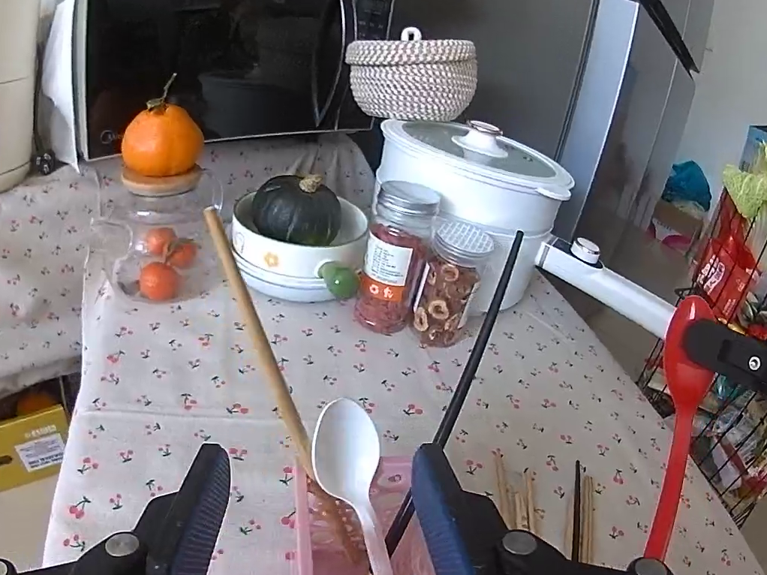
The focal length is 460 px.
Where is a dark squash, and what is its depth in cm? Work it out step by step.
Position in the image: (293, 209)
Opposite edges: (251, 210), (341, 210)
Size in the image = 341 − 251 = 90 px
Physical size ≈ 9.6 cm
Depth = focal length × physical size ÷ size in the image = 460 × 9.6 ÷ 90 = 49.1 cm
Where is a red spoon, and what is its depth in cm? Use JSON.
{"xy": [689, 382], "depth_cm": 14.8}
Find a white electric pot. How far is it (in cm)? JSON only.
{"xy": [493, 182], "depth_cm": 40.9}
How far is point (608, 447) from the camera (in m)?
0.385
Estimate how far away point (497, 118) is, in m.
0.691
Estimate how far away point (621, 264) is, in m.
1.166
